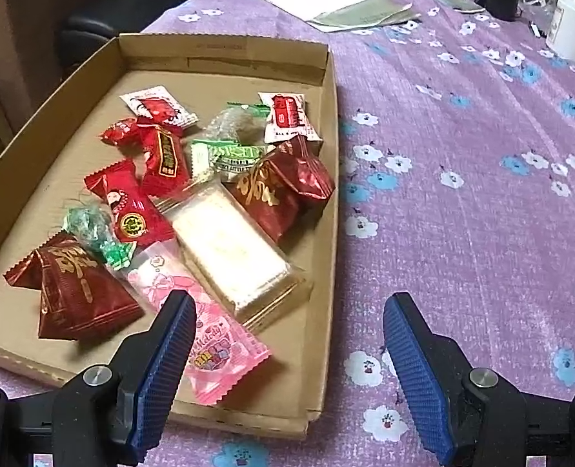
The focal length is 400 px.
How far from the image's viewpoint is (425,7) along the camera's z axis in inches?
20.39

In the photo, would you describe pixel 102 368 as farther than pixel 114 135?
No

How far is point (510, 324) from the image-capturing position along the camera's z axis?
7.57 inches

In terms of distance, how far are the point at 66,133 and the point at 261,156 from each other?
160 mm

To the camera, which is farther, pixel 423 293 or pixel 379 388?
pixel 423 293

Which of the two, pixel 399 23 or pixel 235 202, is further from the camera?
pixel 399 23

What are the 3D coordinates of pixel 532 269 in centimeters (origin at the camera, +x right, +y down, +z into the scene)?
(15.5, 2.5, 21.7)

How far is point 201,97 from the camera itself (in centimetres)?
31.2

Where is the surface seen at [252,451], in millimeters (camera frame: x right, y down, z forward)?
(-15, 92, 149)

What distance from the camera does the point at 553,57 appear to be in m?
0.445

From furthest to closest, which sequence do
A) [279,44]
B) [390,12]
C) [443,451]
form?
[390,12]
[279,44]
[443,451]

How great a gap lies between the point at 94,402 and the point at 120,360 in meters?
0.016

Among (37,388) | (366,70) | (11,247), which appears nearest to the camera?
(37,388)

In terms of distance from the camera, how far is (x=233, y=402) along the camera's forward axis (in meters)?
0.163

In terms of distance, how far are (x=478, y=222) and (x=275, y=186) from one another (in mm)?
138

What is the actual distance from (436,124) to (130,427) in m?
0.317

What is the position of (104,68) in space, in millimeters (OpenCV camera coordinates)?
(-164, -145, 306)

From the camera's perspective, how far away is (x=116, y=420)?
0.229 feet

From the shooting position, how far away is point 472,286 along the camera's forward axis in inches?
8.25

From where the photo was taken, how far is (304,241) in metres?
0.224

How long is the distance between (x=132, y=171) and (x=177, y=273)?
0.086 metres

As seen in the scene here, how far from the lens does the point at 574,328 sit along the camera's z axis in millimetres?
187

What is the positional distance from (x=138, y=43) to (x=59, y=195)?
6.91 inches
